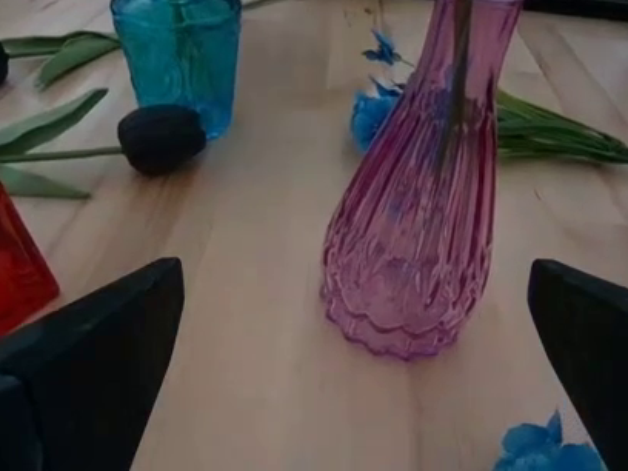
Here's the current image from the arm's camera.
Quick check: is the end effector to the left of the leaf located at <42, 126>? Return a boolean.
False
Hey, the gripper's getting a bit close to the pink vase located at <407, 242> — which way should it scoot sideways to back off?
Left
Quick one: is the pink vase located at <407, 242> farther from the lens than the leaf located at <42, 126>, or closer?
Closer
